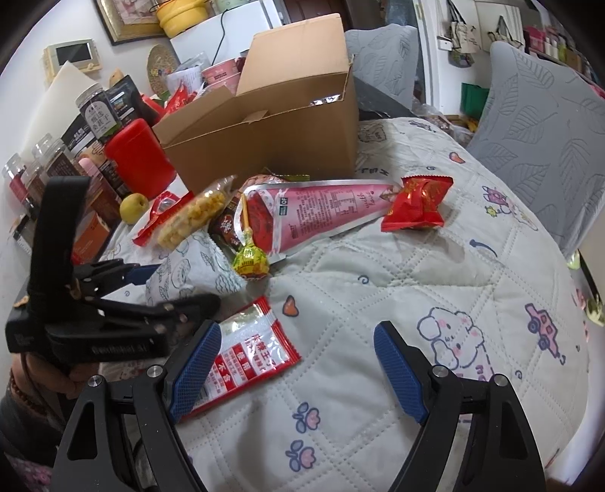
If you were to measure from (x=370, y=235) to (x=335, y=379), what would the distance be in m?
0.116

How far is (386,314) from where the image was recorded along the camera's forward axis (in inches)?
5.30

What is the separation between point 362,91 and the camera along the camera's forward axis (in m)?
0.474

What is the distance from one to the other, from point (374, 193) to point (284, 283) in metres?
0.110

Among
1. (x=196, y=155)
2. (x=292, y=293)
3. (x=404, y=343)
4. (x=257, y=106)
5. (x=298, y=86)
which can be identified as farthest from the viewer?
(x=257, y=106)

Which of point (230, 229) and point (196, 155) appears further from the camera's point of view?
point (196, 155)

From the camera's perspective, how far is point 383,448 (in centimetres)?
8.7

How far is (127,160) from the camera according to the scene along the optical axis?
0.303 meters

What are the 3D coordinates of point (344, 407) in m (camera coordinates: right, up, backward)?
(0.026, -0.083, -0.110)

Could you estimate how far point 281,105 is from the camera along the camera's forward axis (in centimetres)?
37.9

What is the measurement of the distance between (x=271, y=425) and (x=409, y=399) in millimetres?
90

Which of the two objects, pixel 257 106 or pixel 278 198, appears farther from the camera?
pixel 257 106

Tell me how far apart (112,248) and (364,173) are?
406mm

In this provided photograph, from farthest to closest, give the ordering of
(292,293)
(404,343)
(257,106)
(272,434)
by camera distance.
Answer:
(257,106) > (292,293) > (272,434) > (404,343)

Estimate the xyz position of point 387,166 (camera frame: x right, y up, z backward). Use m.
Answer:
(0.099, 0.102, -0.232)

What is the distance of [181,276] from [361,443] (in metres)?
0.166

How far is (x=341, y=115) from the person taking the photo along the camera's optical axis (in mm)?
180

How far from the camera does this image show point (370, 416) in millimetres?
101

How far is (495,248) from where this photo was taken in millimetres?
140

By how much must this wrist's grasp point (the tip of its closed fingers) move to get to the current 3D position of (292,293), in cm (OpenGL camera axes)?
(-0.5, 1.2, -3.2)

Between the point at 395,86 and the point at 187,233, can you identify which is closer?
the point at 187,233

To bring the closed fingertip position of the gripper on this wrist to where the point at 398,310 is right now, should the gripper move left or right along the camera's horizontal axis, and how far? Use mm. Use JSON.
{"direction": "right", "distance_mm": 63}

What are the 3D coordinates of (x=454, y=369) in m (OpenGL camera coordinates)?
(0.085, -0.060, -0.095)

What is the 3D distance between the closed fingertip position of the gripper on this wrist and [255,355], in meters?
0.044

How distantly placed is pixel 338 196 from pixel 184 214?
0.138 m

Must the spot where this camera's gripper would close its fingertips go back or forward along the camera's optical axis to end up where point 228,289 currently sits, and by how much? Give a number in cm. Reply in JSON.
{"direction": "forward", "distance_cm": 3.2}

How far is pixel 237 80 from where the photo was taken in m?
0.401
